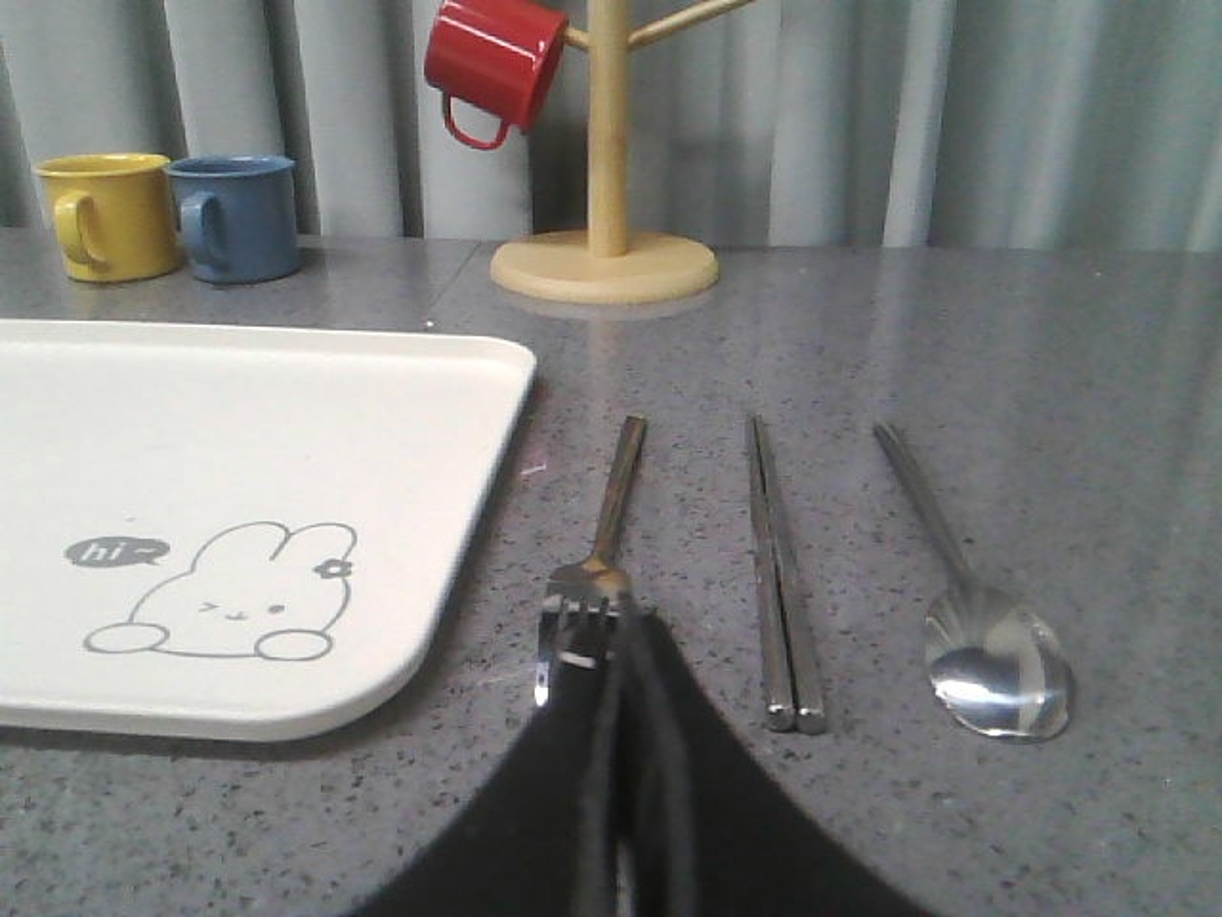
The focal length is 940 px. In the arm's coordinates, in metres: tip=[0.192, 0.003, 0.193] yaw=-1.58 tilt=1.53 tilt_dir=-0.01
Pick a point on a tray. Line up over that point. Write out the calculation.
Tray: pixel (212, 480)
Spot straight below the gripper: below the picture
Gap right in the picture ≈ -0.148 m
Gap up in the picture ≈ 0.214 m
Picture right, in the arm's axes = (cos(yaw), sin(yaw)) = (cos(-1.58), sin(-1.58)) = (-0.009, -1.000)
Picture up, in the arm's axes = (-sin(yaw), cos(yaw)) = (1.000, -0.009)
Move = gap right · picture right + gap up · picture up = -0.148 · (-0.009, -1.000) + 0.214 · (1.000, -0.009) = (0.215, 0.146) m
Goal = tip + move = (0.192, 0.003) + (0.215, 0.146) = (0.407, 0.149) m
Distance to move = √(0.215² + 0.146²) = 0.260 m
Lined up to begin with (within 0.02 m)? 0.260 ≥ 0.02, so no
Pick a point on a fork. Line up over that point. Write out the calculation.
Fork: pixel (608, 522)
Spot straight below the gripper: below the picture
Gap right in the picture ≈ -0.005 m
Gap up in the picture ≈ 0.184 m
Picture right, in the arm's axes = (cos(yaw), sin(yaw)) = (cos(-1.58), sin(-1.58)) = (-0.009, -1.000)
Picture up, in the arm's axes = (-sin(yaw), cos(yaw)) = (1.000, -0.009)
Move = gap right · picture right + gap up · picture up = -0.005 · (-0.009, -1.000) + 0.184 · (1.000, -0.009) = (0.184, 0.003) m
Goal = tip + move = (0.192, 0.003) + (0.184, 0.003) = (0.376, 0.006) m
Distance to move = √(0.184² + 0.003²) = 0.184 m
Lined up to begin with (within 0.02 m)? 0.184 ≥ 0.02, so no
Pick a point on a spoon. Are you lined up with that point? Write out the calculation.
Spoon: pixel (965, 595)
Spot straight below the gripper: below the picture
Gap right in the picture ≈ 0.100 m
Gap up in the picture ≈ 0.142 m
Picture right, in the arm's axes = (cos(yaw), sin(yaw)) = (cos(-1.58), sin(-1.58)) = (-0.009, -1.000)
Picture up, in the arm's axes = (-sin(yaw), cos(yaw)) = (1.000, -0.009)
Move = gap right · picture right + gap up · picture up = 0.100 · (-0.009, -1.000) + 0.142 · (1.000, -0.009) = (0.141, -0.101) m
Goal = tip + move = (0.192, 0.003) + (0.141, -0.101) = (0.333, -0.098) m
Distance to move = √(0.141² + (-0.101)²) = 0.173 m
Lined up (within 0.02 m)? 0.173 ≥ 0.02, so no
